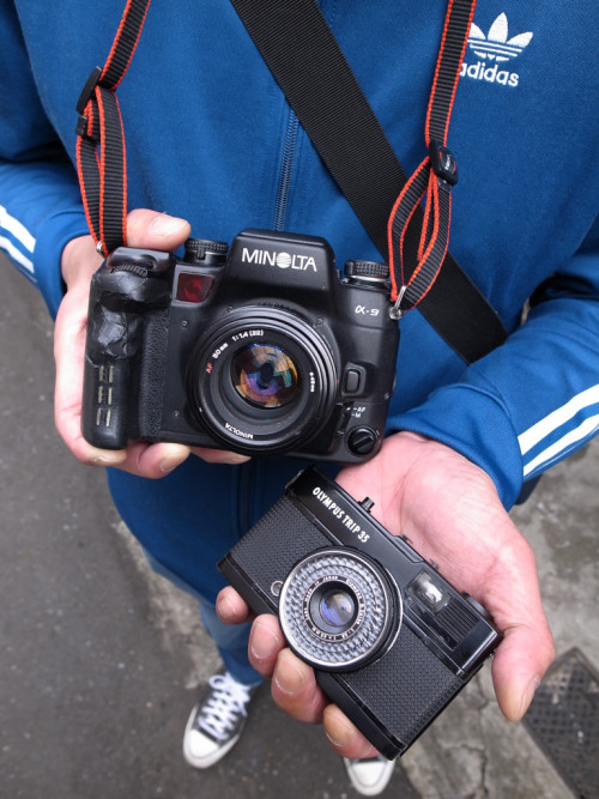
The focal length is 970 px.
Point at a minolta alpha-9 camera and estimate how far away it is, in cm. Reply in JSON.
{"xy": [241, 350], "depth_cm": 47.6}
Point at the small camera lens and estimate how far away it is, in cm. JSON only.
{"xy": [339, 609], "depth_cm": 47.7}
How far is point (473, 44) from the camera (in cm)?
44.0
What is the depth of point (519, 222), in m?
0.47
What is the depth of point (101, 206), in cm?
45.9
